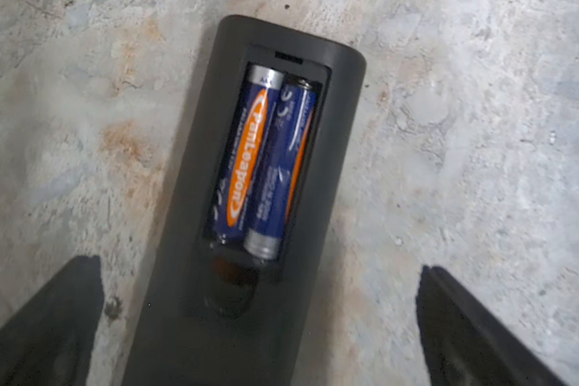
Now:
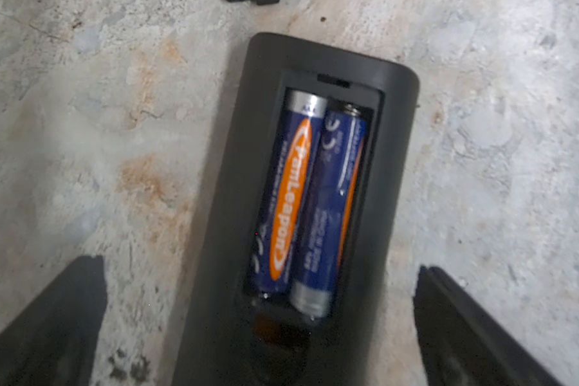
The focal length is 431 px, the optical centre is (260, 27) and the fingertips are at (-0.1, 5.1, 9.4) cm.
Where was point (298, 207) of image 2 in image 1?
[253, 165]
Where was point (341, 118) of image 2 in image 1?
[295, 90]
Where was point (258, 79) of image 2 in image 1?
[224, 55]
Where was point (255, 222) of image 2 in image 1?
[215, 177]
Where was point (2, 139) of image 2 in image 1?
out of view
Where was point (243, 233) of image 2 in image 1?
[205, 186]
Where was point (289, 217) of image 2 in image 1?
[245, 173]
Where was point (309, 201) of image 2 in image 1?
[263, 161]
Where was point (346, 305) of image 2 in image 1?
[291, 251]
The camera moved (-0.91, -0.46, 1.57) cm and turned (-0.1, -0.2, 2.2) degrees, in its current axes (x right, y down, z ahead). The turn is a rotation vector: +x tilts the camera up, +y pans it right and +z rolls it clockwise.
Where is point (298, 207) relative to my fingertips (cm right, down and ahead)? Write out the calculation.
Same point in image 1: (253, 165)
Lens distortion: small
Corrected for the turn = (253, 165) rotated by (0.1, 0.2, -2.2) degrees = (260, 164)
Parallax in y = 164 - 207 = -43 px
Pixels from centre = 164 - 27 = 137 px
Depth = (focal length * move down - pixels from centre * move ahead) / parallax = (431 * (-0.46) - 137 * 1.57) / (-43) = (-198.26 - 215.09) / (-43) = -413.35 / (-43) = 9.6 cm
Right of the camera: about 0.8 cm
Down from the camera: about 3.7 cm
From the fingertips = (right, down, depth) - fingertips = (0.8, 3.7, 9.6) - (-0.1, 5.1, 9.4) = (0.9, -1.4, 0.2) cm
Between the fingers? maybe
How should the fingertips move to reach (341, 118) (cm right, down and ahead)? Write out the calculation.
Same point in image 1: (295, 90)
Lens distortion: small
Corrected for the turn = (295, 90) rotated by (0.1, 0.2, -2.2) degrees = (299, 88)
Parallax in x = 299 - 341 = -42 px
Pixels from centre = 299 - 260 = 39 px
Depth = (focal length * move right - pixels from centre * move ahead) / parallax = (431 * (-0.91) - 39 * 1.57) / (-42) = (-392.21 - 61.23) / (-42) = -453.44 / (-42) = 10.8 cm
Right of the camera: about 2.0 cm
Down from the camera: about 2.1 cm
From the fingertips = (right, down, depth) - fingertips = (2.0, 2.1, 10.8) - (-0.1, 5.1, 9.4) = (2.1, -3.0, 1.4) cm
Between the fingers? no
